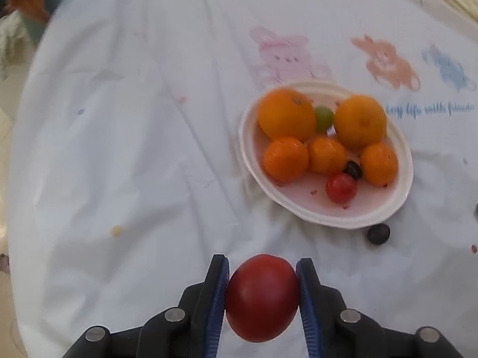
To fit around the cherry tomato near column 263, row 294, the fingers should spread 30 millimetres.
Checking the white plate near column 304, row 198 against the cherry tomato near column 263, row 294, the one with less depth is the cherry tomato.
